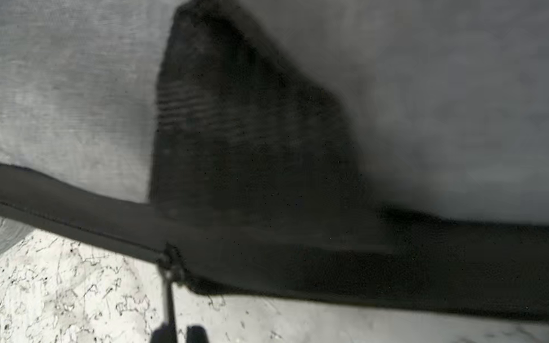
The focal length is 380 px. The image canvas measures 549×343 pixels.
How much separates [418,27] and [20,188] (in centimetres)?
10.8

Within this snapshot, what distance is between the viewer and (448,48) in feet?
0.27

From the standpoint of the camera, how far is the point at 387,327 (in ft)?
0.49

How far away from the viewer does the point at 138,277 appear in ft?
0.60

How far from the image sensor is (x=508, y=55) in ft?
0.27

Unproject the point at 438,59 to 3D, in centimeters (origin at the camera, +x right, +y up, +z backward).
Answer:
(3.1, 2.1, -8.2)

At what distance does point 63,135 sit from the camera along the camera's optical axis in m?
0.09

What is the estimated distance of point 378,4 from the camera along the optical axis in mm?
83

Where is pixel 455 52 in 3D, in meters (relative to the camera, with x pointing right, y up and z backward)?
(0.034, 0.022, -0.082)

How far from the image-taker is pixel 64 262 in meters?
0.20

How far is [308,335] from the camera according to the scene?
0.521 ft

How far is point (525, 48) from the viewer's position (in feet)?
0.27

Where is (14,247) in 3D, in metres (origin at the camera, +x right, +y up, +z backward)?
(-0.165, -0.046, -0.215)
